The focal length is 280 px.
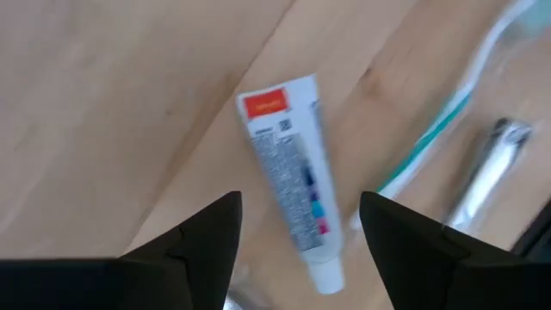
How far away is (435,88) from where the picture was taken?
0.143m

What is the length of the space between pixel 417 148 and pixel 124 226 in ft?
0.489

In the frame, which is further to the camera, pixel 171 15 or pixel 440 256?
pixel 171 15

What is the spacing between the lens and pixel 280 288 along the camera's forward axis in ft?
0.496

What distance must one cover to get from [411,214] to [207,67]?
98mm

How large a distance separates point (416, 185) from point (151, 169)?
13.7 cm

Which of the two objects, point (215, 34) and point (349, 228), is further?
point (349, 228)

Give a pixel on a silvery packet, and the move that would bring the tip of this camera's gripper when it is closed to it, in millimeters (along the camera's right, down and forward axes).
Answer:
(491, 159), offset (101, -18, 34)

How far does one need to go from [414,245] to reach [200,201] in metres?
0.095

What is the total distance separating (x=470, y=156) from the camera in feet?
0.496

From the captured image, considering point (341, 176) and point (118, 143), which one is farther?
point (341, 176)

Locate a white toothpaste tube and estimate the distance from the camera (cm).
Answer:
[288,189], 12.5 cm

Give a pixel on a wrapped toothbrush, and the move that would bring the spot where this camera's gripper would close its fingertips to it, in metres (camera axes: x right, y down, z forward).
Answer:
(430, 129), offset (0.069, -0.033, 0.034)

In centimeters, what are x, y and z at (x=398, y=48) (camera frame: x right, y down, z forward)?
(5.9, -5.3, 13.5)

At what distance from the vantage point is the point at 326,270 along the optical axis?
131 mm

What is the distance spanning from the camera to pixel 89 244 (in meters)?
0.128

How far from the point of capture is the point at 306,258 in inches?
5.13

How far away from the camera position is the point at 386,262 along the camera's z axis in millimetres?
86

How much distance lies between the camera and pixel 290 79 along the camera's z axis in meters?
0.129

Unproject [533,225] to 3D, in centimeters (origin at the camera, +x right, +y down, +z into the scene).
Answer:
(16.2, 4.3, 17.5)
